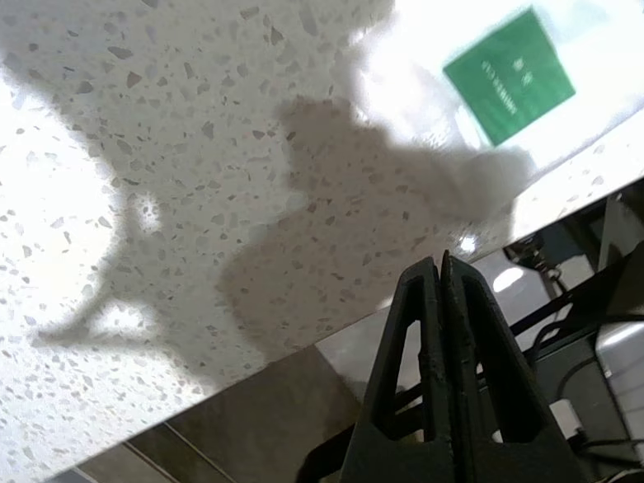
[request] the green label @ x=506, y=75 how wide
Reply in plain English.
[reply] About 2.7 cm across.
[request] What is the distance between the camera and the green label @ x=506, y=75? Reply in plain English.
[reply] I'd say 15.2 cm.
